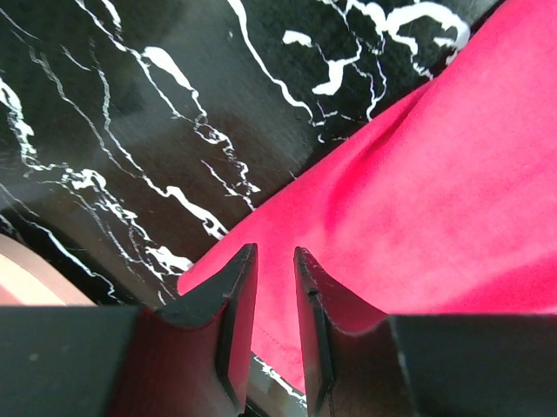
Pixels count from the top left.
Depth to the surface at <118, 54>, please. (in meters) Around 0.162 m.
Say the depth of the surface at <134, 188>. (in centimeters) Around 20.7 cm.
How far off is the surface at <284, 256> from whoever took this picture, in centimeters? Around 18.4 cm.
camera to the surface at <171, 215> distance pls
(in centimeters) Around 20.8 cm.
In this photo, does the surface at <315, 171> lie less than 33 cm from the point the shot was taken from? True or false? True.
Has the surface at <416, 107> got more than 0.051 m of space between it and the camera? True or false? True.
